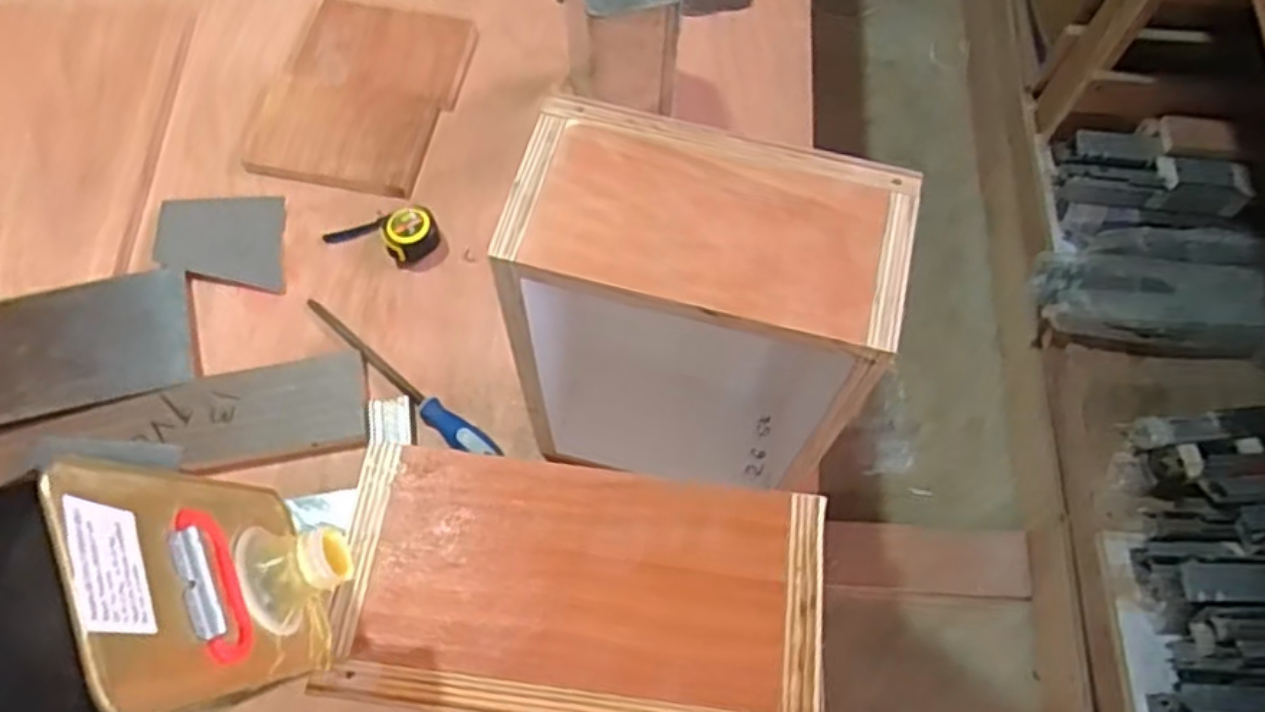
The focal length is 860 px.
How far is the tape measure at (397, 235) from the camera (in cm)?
101.3
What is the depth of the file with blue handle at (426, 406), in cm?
95.1
